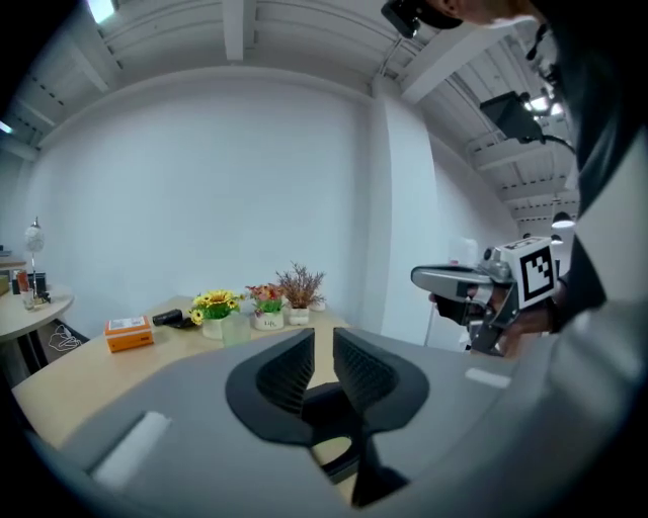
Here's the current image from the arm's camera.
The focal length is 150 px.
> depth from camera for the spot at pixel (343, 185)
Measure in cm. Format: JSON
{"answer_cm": 106.1}
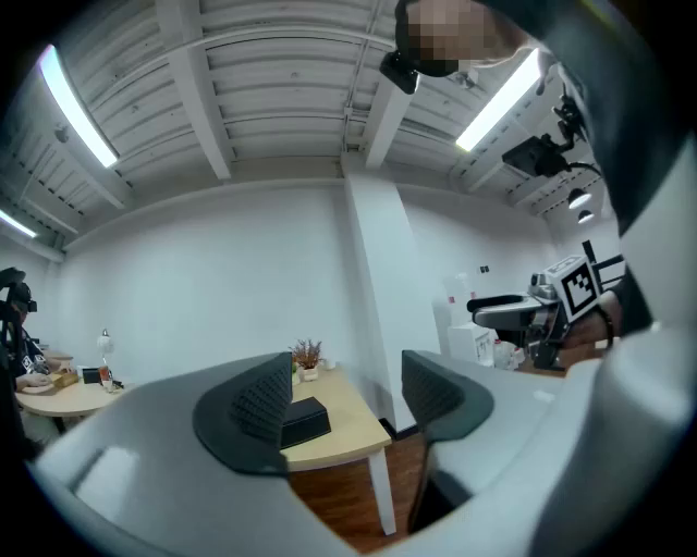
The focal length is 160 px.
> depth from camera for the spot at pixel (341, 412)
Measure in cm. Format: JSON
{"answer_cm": 55.7}
